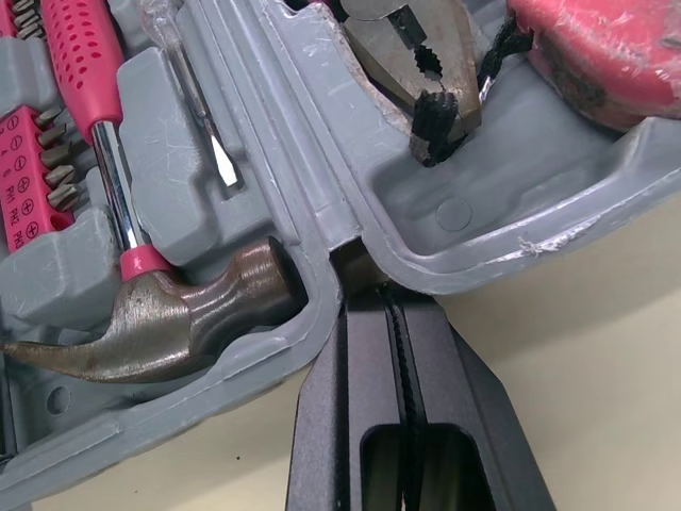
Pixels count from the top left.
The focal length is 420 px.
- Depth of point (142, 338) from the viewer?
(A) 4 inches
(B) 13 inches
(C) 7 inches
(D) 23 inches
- A
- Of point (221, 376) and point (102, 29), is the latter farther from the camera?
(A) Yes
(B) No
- A
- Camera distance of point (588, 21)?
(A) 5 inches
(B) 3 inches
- B
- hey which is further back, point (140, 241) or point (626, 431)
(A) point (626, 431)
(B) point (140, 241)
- B
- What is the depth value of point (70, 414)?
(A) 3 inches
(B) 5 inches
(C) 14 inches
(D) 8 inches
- B
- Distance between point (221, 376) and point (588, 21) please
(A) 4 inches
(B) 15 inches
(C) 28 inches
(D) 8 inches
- A
